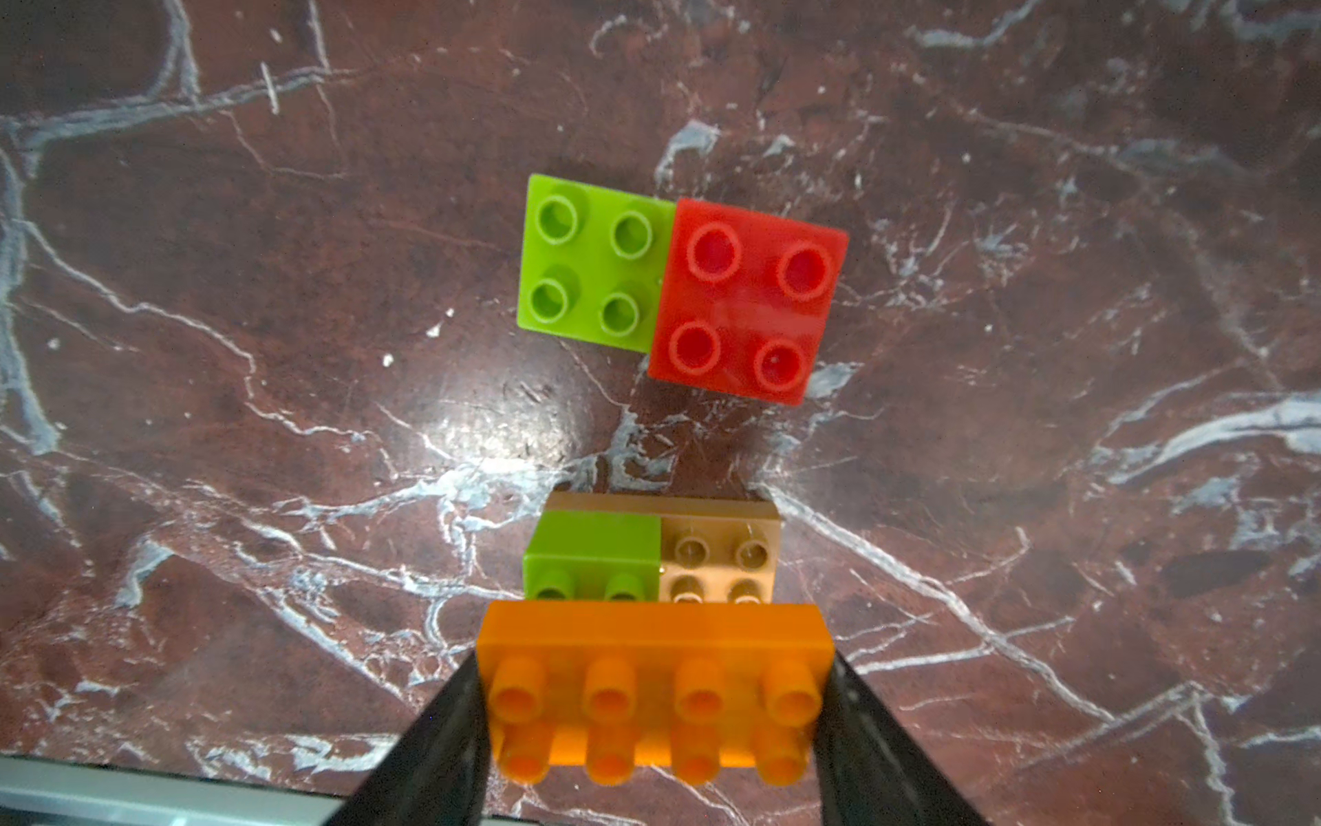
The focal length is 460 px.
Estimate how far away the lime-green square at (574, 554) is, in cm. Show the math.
Real size ≈ 3.1 cm
Edges: (525, 554), (660, 556)
Size in pixels = √((660 - 525)² + (556 - 554)²) = 135 px
Distance from the camera = focal length × real size / size in pixels = 460 × 3.1 / 135 = 10.6 cm
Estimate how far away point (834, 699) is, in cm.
8.1
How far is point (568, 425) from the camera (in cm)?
12.7
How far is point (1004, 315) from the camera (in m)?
0.115
